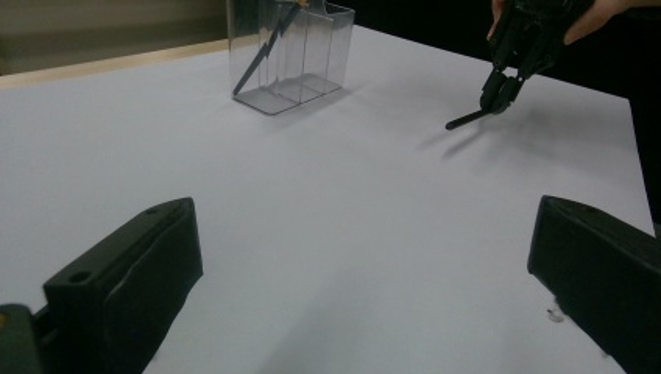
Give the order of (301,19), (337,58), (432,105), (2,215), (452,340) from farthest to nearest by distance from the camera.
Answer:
(432,105)
(337,58)
(301,19)
(2,215)
(452,340)

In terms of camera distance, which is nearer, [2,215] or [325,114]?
[2,215]

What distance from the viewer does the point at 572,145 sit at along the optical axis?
361 mm

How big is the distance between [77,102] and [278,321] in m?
0.279

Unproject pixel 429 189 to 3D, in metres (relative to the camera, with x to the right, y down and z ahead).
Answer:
(0.076, 0.002, 0.261)

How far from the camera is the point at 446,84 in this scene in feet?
1.540

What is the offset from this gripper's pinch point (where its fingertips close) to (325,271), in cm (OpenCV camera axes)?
(-1.3, 3.8, 6.9)

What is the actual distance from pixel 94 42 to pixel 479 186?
1.577 metres

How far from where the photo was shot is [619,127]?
423 mm

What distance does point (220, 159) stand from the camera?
255 mm

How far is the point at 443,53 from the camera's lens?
0.603 m

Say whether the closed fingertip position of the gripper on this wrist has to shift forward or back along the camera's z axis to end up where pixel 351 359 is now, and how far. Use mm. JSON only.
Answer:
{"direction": "forward", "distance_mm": 33}

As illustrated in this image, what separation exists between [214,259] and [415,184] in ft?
0.516

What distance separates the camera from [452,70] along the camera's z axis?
0.528m

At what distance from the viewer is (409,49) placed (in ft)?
1.965

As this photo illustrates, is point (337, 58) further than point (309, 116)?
Yes

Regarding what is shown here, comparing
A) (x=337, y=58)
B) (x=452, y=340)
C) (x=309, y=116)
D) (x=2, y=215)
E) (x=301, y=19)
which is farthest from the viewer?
(x=337, y=58)

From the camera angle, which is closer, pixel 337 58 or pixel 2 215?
pixel 2 215

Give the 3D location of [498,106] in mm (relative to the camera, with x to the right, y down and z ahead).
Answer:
(171, -82, 345)

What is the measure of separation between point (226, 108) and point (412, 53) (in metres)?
0.379

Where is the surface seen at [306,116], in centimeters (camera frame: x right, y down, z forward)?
(-2.4, -7.0, 33.3)

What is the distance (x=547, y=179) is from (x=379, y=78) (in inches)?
9.66

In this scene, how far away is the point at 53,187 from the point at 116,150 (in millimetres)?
50

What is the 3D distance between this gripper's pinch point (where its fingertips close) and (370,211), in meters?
0.117

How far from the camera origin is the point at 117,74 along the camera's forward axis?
13.95 inches

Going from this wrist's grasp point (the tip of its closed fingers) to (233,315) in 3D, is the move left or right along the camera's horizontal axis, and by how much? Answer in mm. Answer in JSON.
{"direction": "left", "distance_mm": 55}

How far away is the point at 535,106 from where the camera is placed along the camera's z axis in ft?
1.454
